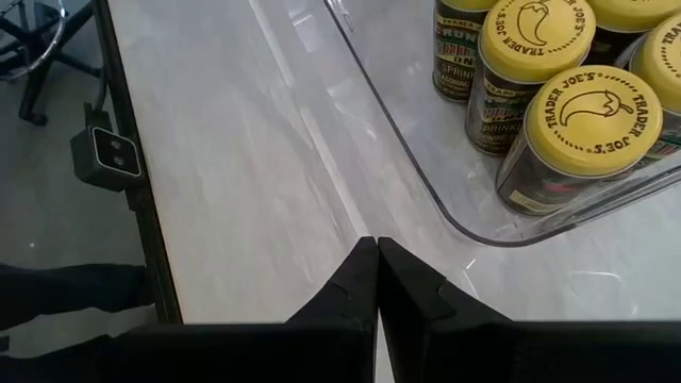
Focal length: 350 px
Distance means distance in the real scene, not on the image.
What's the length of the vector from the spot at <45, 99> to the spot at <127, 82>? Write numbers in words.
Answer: one hundred eighty-one centimetres
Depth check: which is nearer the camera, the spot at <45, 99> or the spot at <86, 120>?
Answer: the spot at <86, 120>
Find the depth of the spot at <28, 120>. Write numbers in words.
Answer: one hundred sixty-one centimetres
